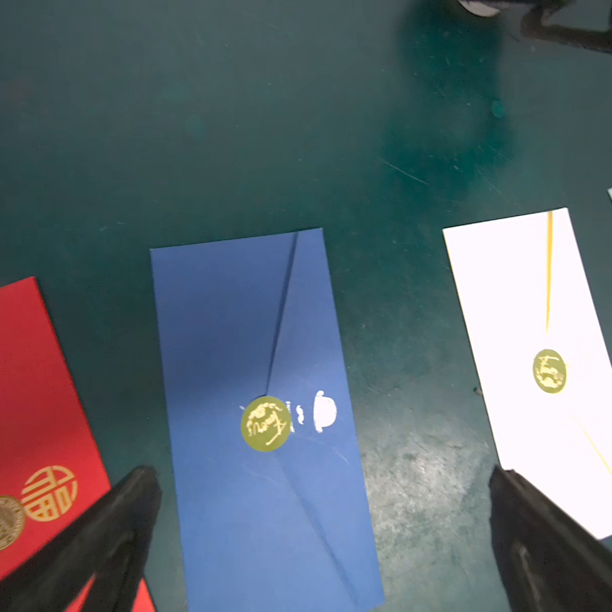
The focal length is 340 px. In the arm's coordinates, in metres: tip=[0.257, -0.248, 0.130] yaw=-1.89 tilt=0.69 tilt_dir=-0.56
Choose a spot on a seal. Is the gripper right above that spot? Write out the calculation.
Seal: pixel (266, 424)
Spot straight below the gripper: (288, 422)
Offset right in the picture ≈ -0.015 m
Offset up in the picture ≈ -0.001 m
Picture right, in the arm's axes = (cos(yaw), sin(yaw)) = (cos(-1.89), sin(-1.89)) = (-0.314, -0.949)
Picture up, in the arm's axes = (-sin(yaw), cos(yaw)) = (0.949, -0.314)
Move = offset right × picture right + offset up × picture up = -0.015 × (-0.314, -0.949) + (-0.001) × (0.949, -0.314) = (0.004, 0.015) m
Goal = tip + move = (0.257, -0.248) + (0.004, 0.015) = (0.261, -0.233) m
Length of the move = √(0.004² + 0.015²) = 0.016 m
Lined up (within 0.02 m)? 0.016 < 0.02, so yes
